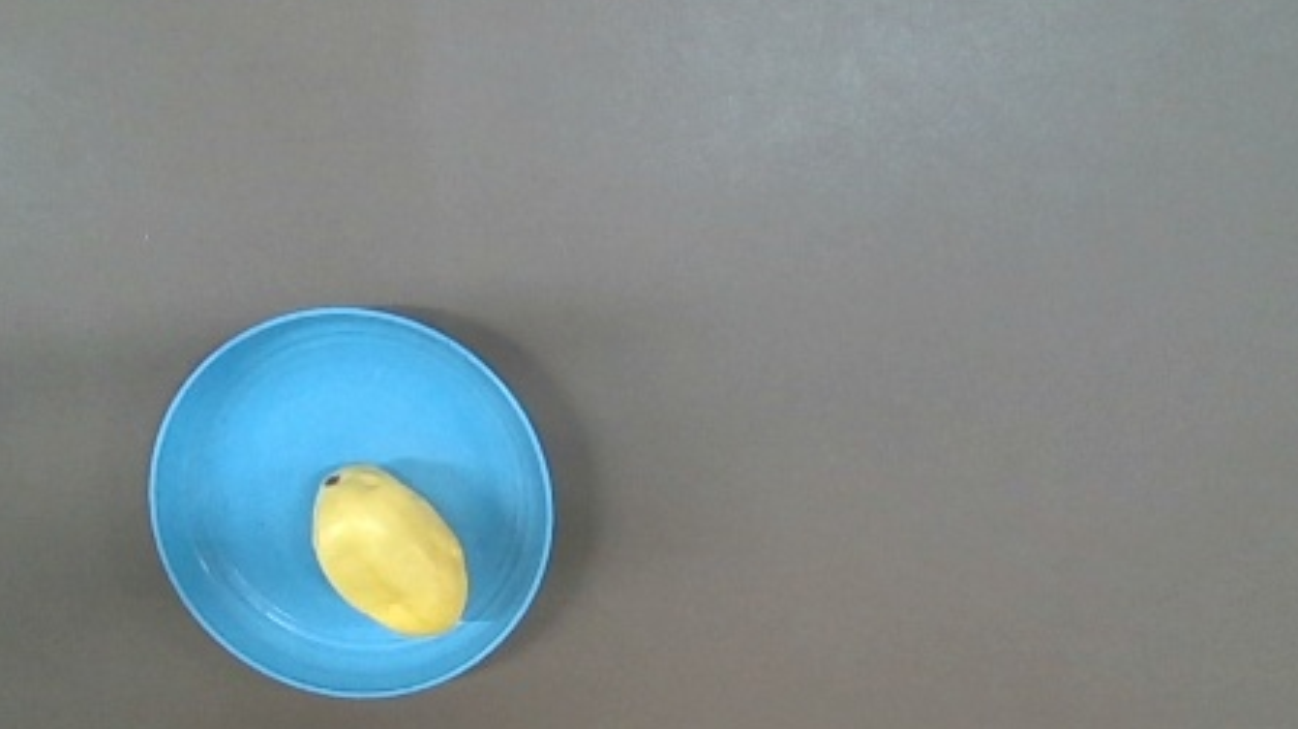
Hit the potato from its right side, as seen in the image: would it move toward the picture's middle?
(A) yes
(B) no

(B)

The potato would end up on which side, right or left, if the picture were turned through 180°?
(A) left
(B) right

(B)

Which half of the photo could be discarded by mistake without losing the part of the plate at 219,509, left or right?
(A) right
(B) left

(A)

